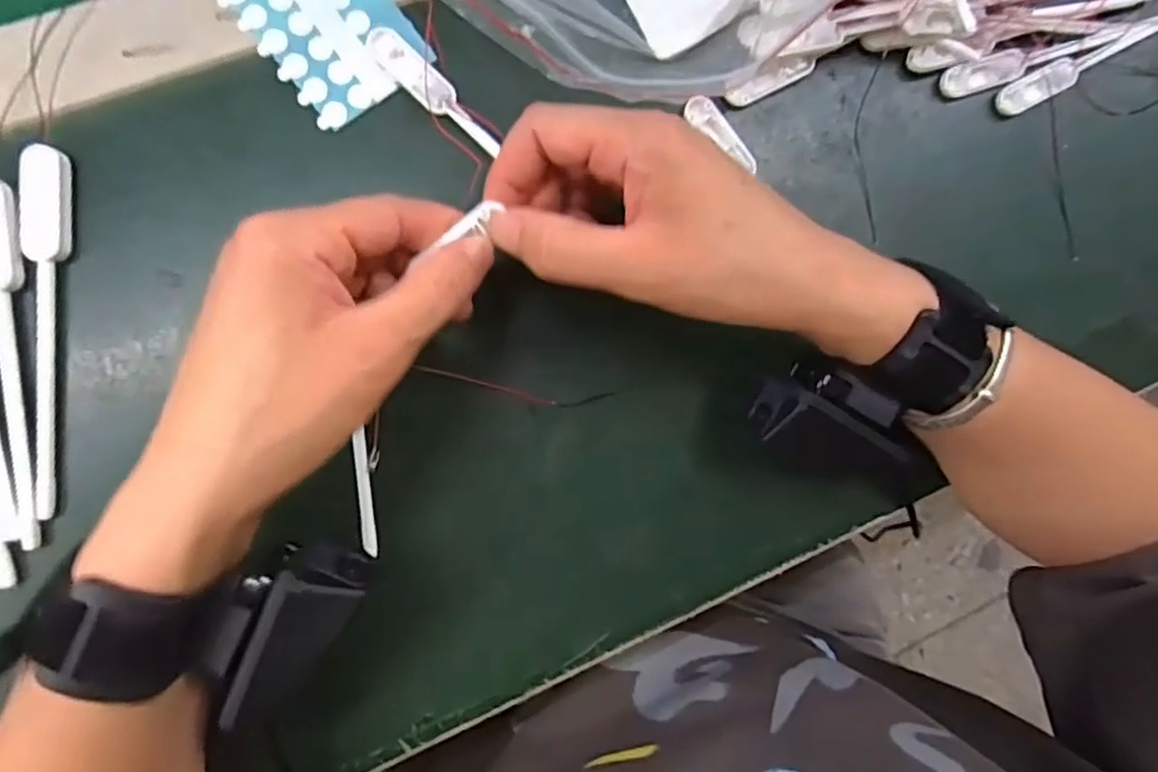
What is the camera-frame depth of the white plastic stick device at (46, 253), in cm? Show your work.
Edge pixels: (46, 146), (43, 523)
Real span across the view ≈ 15.0 cm
Span in pixels = √((46 − 43)² + (523 − 146)²) = 377 px
Focal length ≈ 680 px
Distance = focal length × real span ÷ span in pixels = 680 × 15.0 ÷ 377 = 27.1 cm
